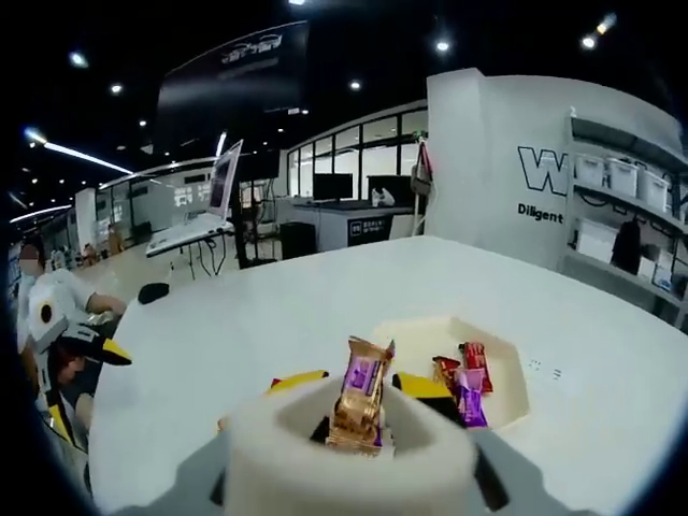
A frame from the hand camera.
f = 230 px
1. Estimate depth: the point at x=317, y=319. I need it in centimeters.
The distance from the camera to the point at x=317, y=319 is 36.9 cm.
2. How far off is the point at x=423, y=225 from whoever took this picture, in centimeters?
The camera is separated from the point at x=423, y=225 by 256.8 cm.
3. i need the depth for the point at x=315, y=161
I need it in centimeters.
The distance from the camera to the point at x=315, y=161 is 504.3 cm.
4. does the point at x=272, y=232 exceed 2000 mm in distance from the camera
yes
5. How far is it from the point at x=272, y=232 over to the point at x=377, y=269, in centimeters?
Going straight from the point at x=272, y=232 to the point at x=377, y=269 covers 379.5 cm.
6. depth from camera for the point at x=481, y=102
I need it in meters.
In camera coordinates, the point at x=481, y=102 has a depth of 1.562 m.
